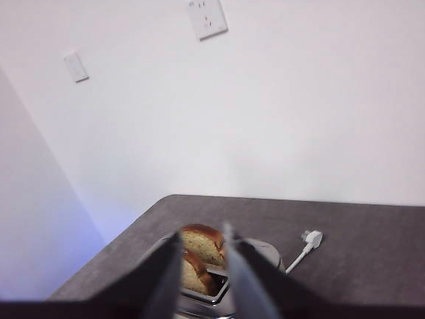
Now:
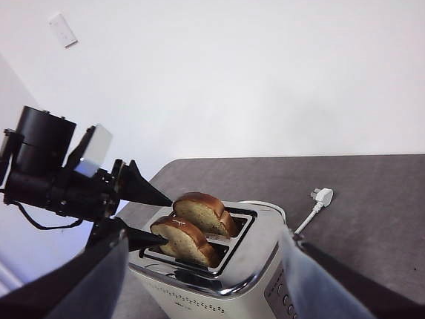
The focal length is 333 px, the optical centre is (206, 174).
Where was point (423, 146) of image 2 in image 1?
[405, 198]
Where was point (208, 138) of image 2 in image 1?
[204, 176]
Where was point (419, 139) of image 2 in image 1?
[401, 191]
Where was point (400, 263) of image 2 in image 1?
[383, 305]
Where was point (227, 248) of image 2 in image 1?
[225, 278]
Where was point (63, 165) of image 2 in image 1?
moved
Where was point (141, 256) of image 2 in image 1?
hidden
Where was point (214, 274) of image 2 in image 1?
[213, 302]
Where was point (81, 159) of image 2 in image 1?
moved
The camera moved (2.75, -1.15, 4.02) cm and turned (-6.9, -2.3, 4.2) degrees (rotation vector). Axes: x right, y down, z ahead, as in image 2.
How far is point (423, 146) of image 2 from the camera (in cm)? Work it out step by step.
Match in image 1: (405, 198)
Lens distortion: small
With the camera's turn undone = (405, 198) rotated by (6.9, 2.3, -4.2) degrees = (424, 142)
Parallax in y = 142 − 146 = -4 px, too small to triangulate
Depth by eye ≈ 68.2 cm
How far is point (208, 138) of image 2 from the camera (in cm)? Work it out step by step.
Match in image 1: (204, 176)
Lens distortion: small
With the camera's turn undone = (204, 176) rotated by (6.9, 2.3, -4.2) degrees = (216, 135)
Parallax in x = 216 − 208 = 8 px, too small to triangulate
Depth by eye ≈ 98.9 cm
